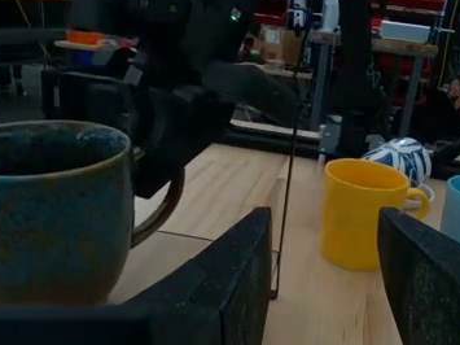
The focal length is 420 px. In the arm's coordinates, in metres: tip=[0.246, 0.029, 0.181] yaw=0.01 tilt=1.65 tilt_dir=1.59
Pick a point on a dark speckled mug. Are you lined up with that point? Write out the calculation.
Dark speckled mug: at (34, 190)
Going straight down, the gripper lands: below the picture
Gap right in the picture: about -0.135 m
Gap up in the picture: about 0.093 m
Picture right, in the arm's axes = (cos(yaw), sin(yaw)) = (cos(0.01), sin(0.01)) = (1.000, 0.010)
Picture up, in the arm's axes = (-sin(yaw), cos(yaw)) = (-0.010, 1.000)
Move = gap right * picture right + gap up * picture up = -0.135 * (1.000, 0.010) + 0.093 * (-0.010, 1.000) = (-0.136, 0.092) m
New position = tip + move = (0.246, 0.029) + (-0.136, 0.092) = (0.110, 0.121) m
Distance to move = sqrt((-0.136)^2 + 0.092^2) = 0.164 m
Lined up (within 0.02 m)? 0.164 >= 0.02, so no
